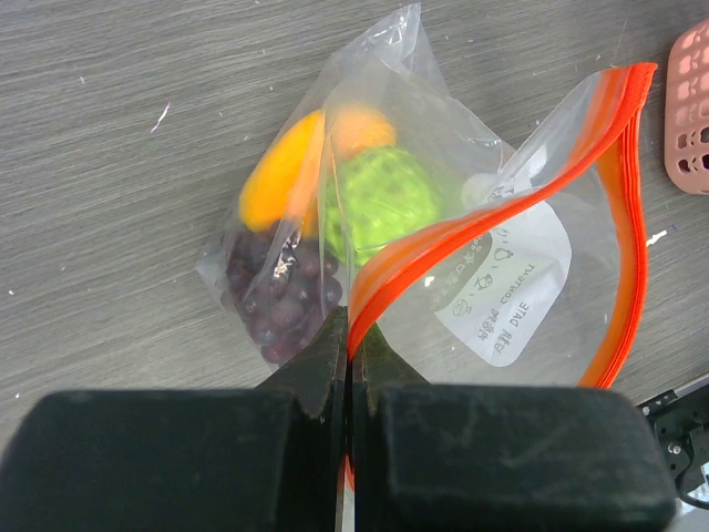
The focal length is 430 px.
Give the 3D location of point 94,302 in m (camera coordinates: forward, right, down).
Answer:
(0.309, -0.186, 0.024)

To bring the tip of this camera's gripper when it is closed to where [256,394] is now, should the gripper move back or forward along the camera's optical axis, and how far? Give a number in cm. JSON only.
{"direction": "back", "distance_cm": 11.4}

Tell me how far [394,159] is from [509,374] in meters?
0.22

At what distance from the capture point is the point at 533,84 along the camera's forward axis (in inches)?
14.82

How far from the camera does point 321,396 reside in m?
0.08

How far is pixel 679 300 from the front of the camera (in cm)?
42.6

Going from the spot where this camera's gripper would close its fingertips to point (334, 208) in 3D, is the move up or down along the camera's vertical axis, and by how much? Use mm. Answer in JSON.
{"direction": "up", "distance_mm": 56}

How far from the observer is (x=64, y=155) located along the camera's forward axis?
0.980 ft

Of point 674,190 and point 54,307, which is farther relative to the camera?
point 674,190

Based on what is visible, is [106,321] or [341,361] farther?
[106,321]

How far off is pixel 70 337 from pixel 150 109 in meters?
0.17

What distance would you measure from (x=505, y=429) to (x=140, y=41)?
0.36m

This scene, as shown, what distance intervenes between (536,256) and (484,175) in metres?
0.09

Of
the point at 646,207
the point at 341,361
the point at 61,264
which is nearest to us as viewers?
the point at 341,361

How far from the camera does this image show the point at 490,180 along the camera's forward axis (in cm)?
35.9

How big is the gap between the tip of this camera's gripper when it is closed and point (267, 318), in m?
0.16

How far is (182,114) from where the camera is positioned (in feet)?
1.03

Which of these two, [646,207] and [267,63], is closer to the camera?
[267,63]

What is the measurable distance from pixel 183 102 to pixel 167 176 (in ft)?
0.18

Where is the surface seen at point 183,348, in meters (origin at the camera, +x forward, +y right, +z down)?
(0.324, -0.128, 0.060)

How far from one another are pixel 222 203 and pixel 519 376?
11.56 inches

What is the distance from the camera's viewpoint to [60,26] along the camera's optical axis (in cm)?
29.3

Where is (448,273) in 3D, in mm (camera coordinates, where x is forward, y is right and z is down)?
(366, 79, 4)

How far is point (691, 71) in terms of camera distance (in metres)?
0.37

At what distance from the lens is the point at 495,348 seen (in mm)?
381

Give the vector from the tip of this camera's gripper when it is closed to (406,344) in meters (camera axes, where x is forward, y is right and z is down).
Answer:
(0.211, 0.045, 0.046)

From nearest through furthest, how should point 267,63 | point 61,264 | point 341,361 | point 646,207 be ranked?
1. point 341,361
2. point 61,264
3. point 267,63
4. point 646,207
